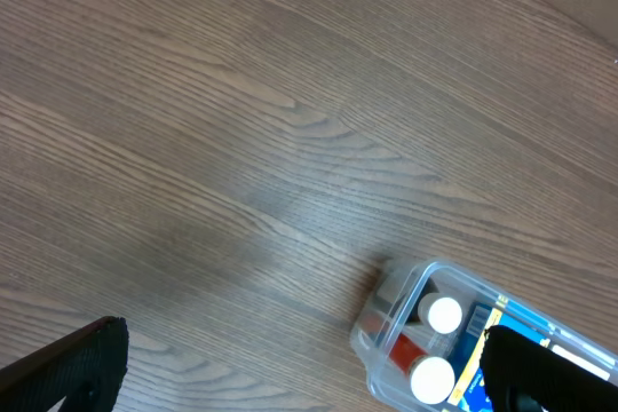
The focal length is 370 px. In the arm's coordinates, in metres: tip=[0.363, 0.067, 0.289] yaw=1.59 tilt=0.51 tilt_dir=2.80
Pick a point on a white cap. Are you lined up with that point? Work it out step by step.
White cap: at (433, 373)
Going straight down, the gripper lands at: (248, 243)
Gap right in the picture: about 0.129 m
Gap up in the picture: about -0.086 m
Picture right, in the arm's axes = (cos(yaw), sin(yaw)) = (cos(1.59), sin(1.59)) = (-0.019, 1.000)
Picture up, in the arm's axes = (-sin(yaw), cos(yaw)) = (-1.000, -0.019)
Move = gap right * picture right + gap up * picture up = 0.129 * (-0.019, 1.000) + (-0.086) * (-1.000, -0.019) = (0.084, 0.131) m
Goal = tip + move = (0.363, 0.067) + (0.084, 0.131) = (0.447, 0.198) m
Length of the move = sqrt(0.084^2 + 0.131^2) = 0.156 m
Lined up (within 0.02 m)? 0.156 >= 0.02, so no
